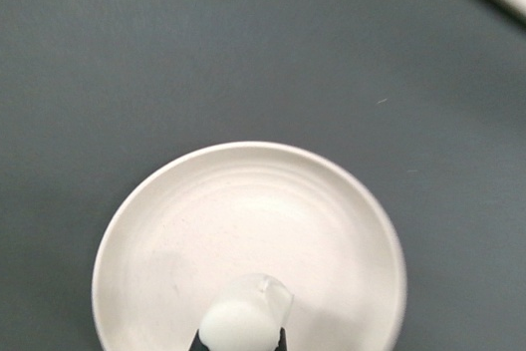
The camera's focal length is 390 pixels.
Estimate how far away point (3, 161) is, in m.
0.239
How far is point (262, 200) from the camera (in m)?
0.249
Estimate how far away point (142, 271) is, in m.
0.248
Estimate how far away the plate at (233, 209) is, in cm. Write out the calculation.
True size: about 19.7 cm
Opposite edges: (95, 268), (403, 261)
Size in pixels = sqrt((403 - 95)^2 + (268 - 261)^2) = 308 px
Depth = focal length * true size / size in pixels = 390 * 19.7 / 308 = 24.9 cm
